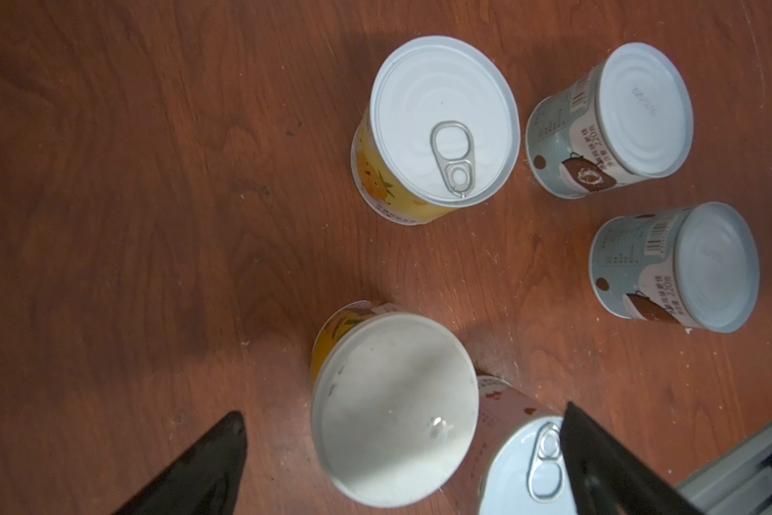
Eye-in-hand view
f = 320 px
Operator: What's the approach distance from the fingertips to the orange-labelled can at (390,408)? Don't use digits.
Robot: two centimetres
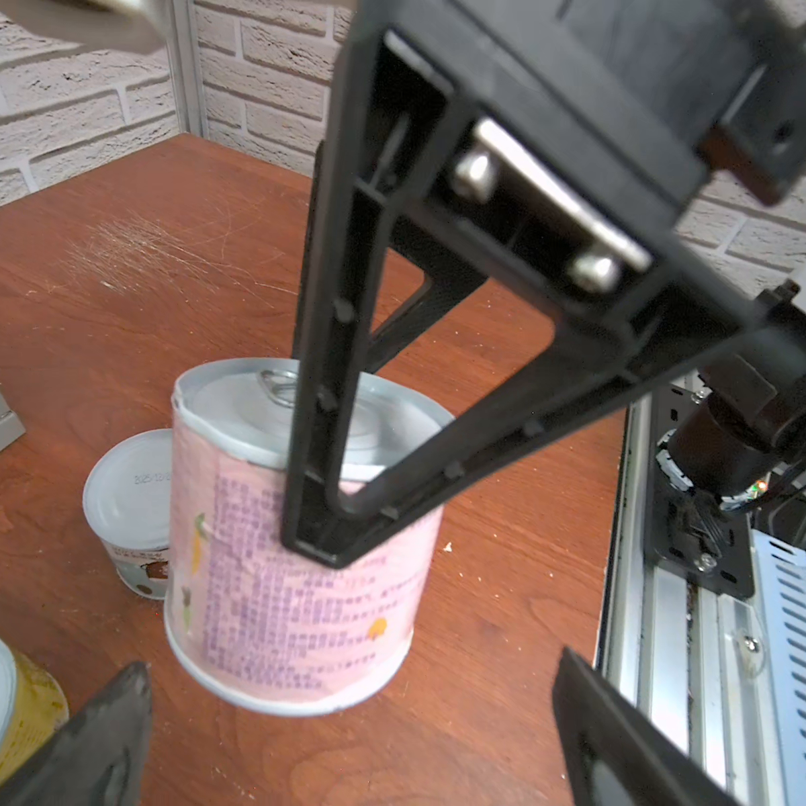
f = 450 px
Operator: What's the approach distance from the fingertips to the pink can at (300,599)? Don't use digits.
Robot: one centimetre
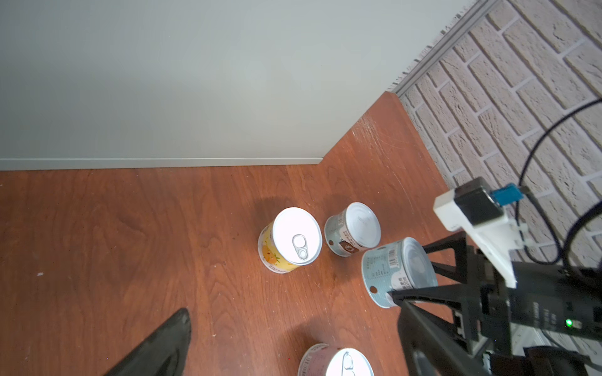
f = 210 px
Operator: What's the approach distance from the fingertips to the yellow can at (290,239)? Don't use digits.
Robot: seventeen centimetres
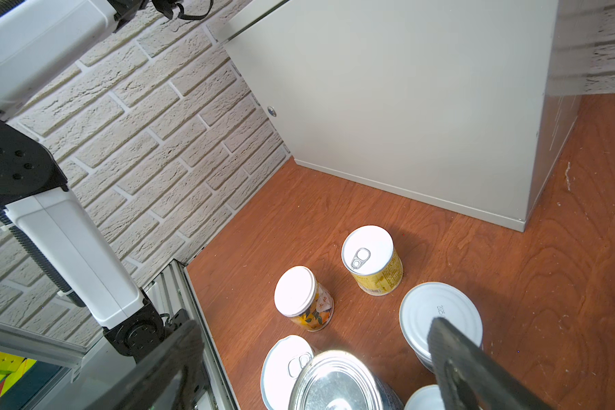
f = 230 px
Operator: What's the approach distance from the fingertips to the tall can at (337,383)? Don't use digits.
Robot: five centimetres
